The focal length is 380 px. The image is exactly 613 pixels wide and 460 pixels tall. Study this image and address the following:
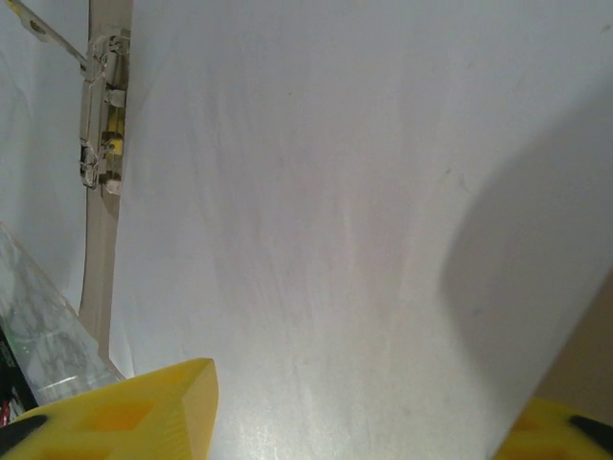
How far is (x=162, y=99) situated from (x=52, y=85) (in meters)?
0.144

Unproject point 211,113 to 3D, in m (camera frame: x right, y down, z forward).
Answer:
(-0.039, -0.049, 0.153)

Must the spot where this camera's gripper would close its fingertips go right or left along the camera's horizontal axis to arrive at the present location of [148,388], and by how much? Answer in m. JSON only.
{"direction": "left", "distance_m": 0.032}

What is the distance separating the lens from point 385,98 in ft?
0.347

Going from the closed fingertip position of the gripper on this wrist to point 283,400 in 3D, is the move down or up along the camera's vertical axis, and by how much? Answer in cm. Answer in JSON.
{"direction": "down", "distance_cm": 3.0}

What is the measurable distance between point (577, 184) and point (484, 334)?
4.2cm

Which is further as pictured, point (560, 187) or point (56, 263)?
point (56, 263)

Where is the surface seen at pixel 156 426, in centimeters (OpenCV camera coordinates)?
(-2.5, 3.2, 6.2)

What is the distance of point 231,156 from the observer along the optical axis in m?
0.148

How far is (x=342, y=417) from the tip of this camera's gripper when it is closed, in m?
0.048

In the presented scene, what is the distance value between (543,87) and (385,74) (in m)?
0.039

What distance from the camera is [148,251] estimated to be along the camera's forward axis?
198mm

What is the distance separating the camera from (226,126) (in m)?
0.148

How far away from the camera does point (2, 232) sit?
394 mm

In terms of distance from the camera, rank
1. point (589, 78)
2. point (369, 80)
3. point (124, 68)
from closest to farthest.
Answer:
1. point (589, 78)
2. point (369, 80)
3. point (124, 68)

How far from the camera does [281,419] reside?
0.150 m

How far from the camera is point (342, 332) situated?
12.6 cm

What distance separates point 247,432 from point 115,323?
0.121m

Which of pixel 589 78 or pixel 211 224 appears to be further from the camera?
pixel 211 224

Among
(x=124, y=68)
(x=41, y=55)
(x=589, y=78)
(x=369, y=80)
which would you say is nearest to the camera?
(x=589, y=78)

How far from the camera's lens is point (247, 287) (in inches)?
6.01

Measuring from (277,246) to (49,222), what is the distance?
0.803 ft

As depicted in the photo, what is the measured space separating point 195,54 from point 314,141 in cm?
7.2

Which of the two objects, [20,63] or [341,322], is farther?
[20,63]

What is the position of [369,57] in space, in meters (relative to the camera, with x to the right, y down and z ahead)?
(0.018, -0.050, 0.107)

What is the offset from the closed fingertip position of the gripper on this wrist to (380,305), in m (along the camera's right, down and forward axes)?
(0.022, -0.014, 0.022)

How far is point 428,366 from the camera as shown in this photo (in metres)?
0.108
